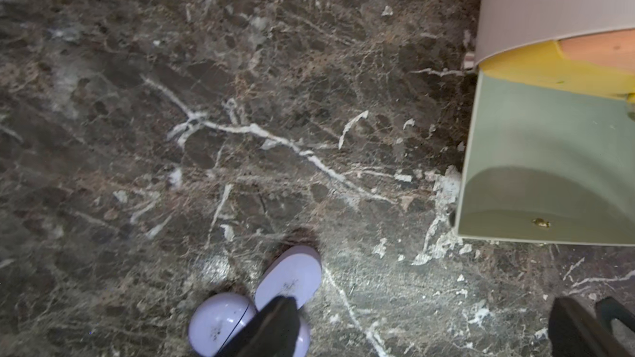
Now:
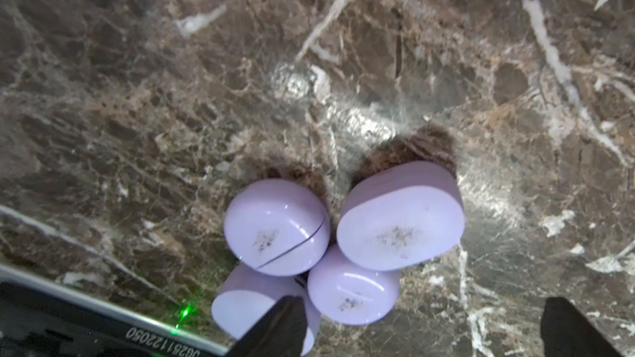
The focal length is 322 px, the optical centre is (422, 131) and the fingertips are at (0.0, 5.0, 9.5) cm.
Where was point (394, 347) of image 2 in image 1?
out of view
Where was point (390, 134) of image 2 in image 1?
[272, 241]
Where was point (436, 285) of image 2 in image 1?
[336, 322]
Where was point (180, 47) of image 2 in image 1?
[148, 245]
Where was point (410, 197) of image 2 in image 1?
[286, 264]
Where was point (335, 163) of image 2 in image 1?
[247, 271]
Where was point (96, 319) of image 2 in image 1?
out of view
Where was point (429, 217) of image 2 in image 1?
[301, 270]
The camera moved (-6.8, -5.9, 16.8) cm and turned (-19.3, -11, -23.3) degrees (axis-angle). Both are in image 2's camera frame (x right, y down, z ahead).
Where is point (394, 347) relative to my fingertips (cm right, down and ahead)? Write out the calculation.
Same point in image 1: out of view, so can't triangulate
Depth ≈ 21.9 cm
Right of the camera ≈ -1.9 cm
Down from the camera ≈ 13.8 cm
Offset = (right, down, depth) - fingertips = (-1.9, 13.8, 21.9) - (0.0, 5.0, 9.5) = (-1.9, 8.8, 12.4) cm
Would closing now pinch that exact spot? no
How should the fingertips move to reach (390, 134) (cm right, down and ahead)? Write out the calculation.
Same point in image 1: (272, 241)
Lens distortion: small, but non-square pixels can throw off triangulation
Depth ≈ 14.9 cm
Right of the camera = (x - centre x) × depth / focal length = (390 - 422) × 14.9 / 322 = -1.5 cm
Down from the camera = (y - centre y) × depth / focal length = (134 - 131) × 14.9 / 322 = 0.1 cm
Offset = (right, down, depth) - fingertips = (-1.5, 0.1, 14.9) - (0.0, 5.0, 9.5) = (-1.5, -4.9, 5.4) cm
Would closing now pinch that exact spot? no
